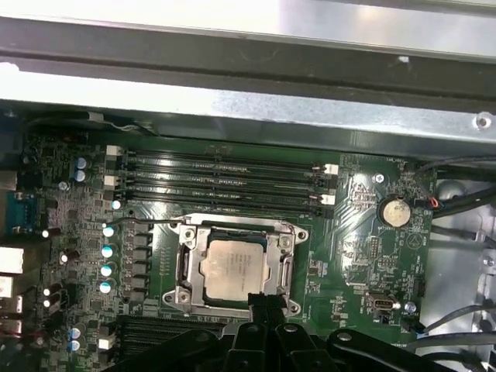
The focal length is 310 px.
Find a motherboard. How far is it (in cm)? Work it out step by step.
Position in the image: (163, 230)
Opposite edges: (46, 249), (423, 274)
Apparent span = √((423 - 46)² + (274 - 249)²) = 378 px
Physical span ≈ 28.5 cm
Distance from the camera = focal length × physical span / apparent span = 310 × 28.5 / 378 = 23.4 cm
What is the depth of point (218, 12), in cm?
24.2
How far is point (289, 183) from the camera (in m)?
0.225
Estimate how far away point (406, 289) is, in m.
0.233
